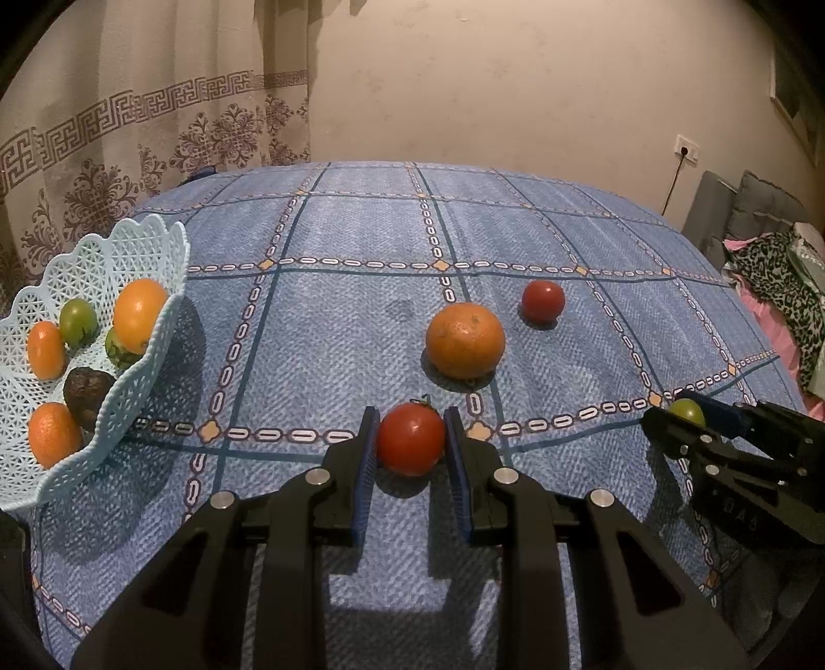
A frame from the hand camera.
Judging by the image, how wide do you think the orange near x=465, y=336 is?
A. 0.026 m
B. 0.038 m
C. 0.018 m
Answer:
B
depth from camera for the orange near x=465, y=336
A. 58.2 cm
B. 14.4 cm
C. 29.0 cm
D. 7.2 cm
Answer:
B
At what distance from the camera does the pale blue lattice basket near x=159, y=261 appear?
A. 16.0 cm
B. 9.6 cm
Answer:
A
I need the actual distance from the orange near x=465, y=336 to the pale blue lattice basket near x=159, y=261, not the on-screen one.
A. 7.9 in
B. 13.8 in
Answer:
A
